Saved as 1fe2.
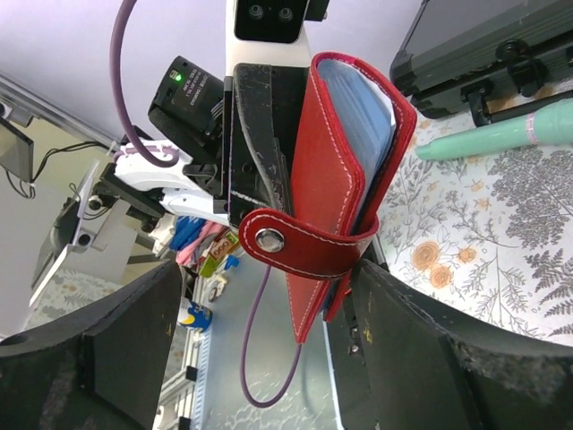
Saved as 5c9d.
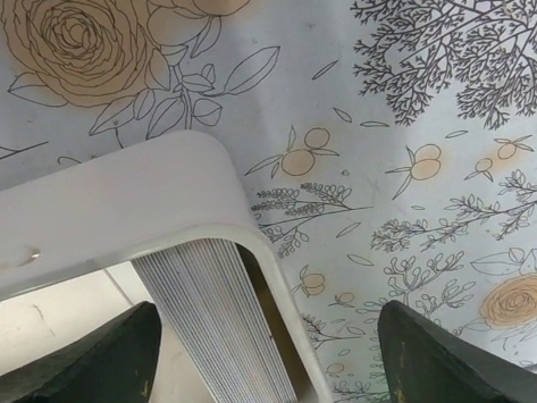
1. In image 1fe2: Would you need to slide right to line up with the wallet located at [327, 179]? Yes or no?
Yes
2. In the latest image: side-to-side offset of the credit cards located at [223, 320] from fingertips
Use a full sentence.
Compared with the fingertips, the credit cards located at [223, 320] sit off to the side by 1.3 cm to the left.
